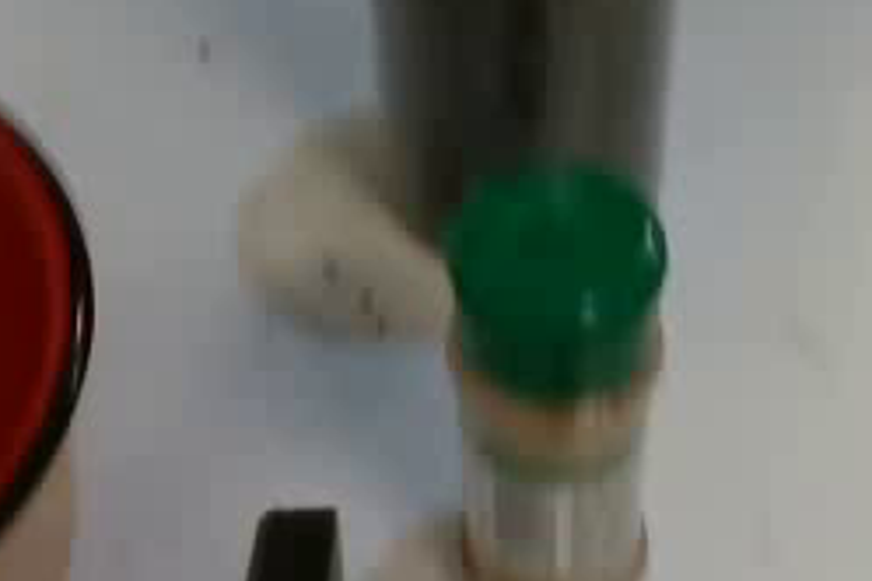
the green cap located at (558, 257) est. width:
3.5 cm.
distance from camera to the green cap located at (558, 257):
34.5 cm.
